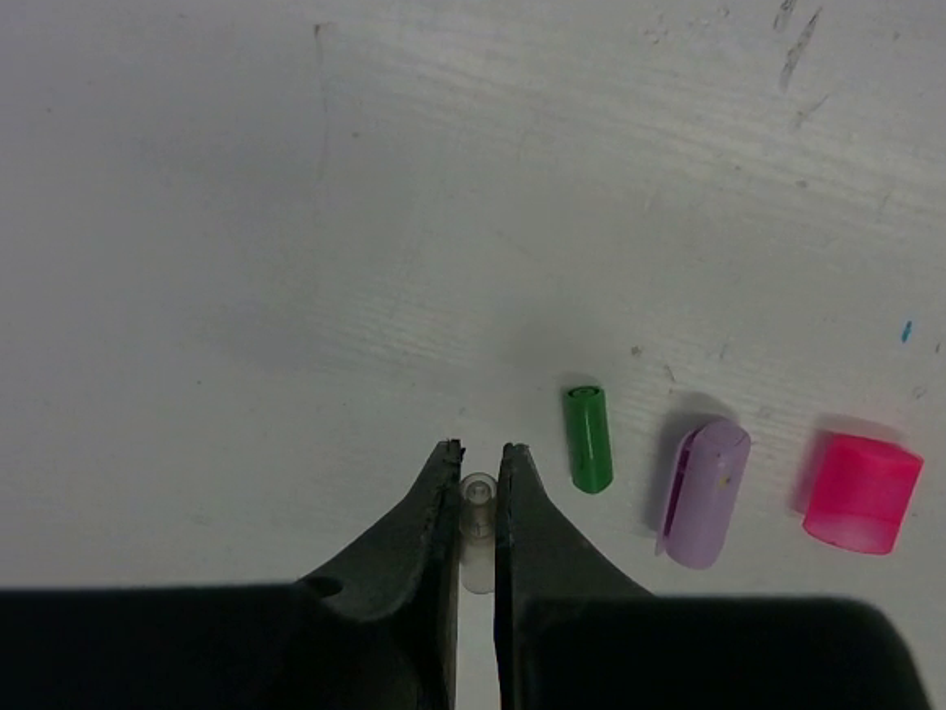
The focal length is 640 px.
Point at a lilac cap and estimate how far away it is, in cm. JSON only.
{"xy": [713, 453], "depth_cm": 17.4}
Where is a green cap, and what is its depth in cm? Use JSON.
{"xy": [583, 401], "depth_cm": 18.4}
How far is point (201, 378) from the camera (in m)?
0.198
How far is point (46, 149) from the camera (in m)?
0.180
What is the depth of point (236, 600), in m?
0.033
